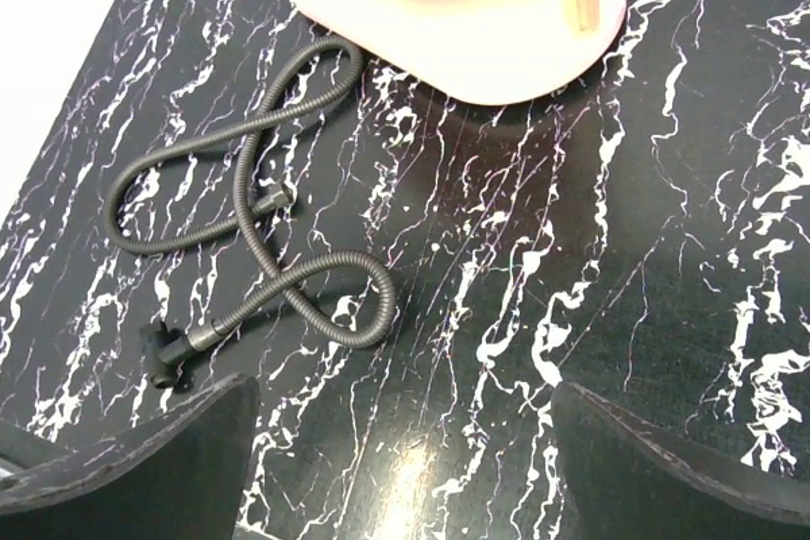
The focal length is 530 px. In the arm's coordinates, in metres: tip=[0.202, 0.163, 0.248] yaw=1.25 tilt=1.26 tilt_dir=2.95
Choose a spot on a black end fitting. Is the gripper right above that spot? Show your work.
Black end fitting: at (173, 348)
Where the gripper would land: (537, 468)
Error right in the image ≈ -0.309 m
Error up in the image ≈ 0.115 m
Image right, in the arm's axes = (cos(yaw), sin(yaw)) = (cos(1.25), sin(1.25)) = (0.315, 0.949)
Image up, in the arm's axes = (-sin(yaw), cos(yaw)) = (-0.949, 0.315)
Move = error right × image right + error up × image up = -0.309 × (0.315, 0.949) + 0.115 × (-0.949, 0.315) = (-0.206, -0.257) m
Target = tip + move = (0.202, 0.163) + (-0.206, -0.257) = (-0.004, -0.094) m
Distance to move = √((-0.206)² + (-0.257)²) = 0.329 m
Lined up (within 0.02 m)? 0.329 ≥ 0.02, so no
